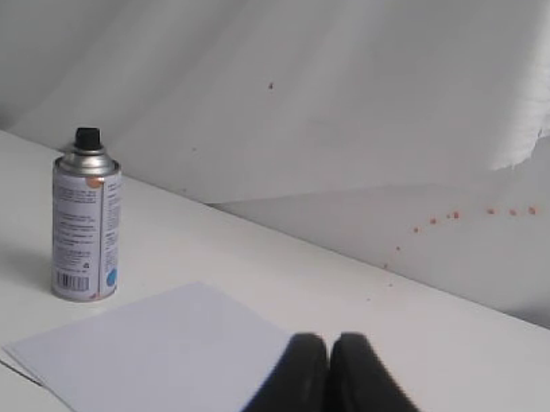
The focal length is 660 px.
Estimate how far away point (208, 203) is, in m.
0.897
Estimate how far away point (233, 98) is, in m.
0.815
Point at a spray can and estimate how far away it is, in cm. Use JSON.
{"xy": [86, 177], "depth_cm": 57.8}
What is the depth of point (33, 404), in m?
0.493
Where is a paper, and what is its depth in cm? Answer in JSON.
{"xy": [159, 372], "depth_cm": 55.0}
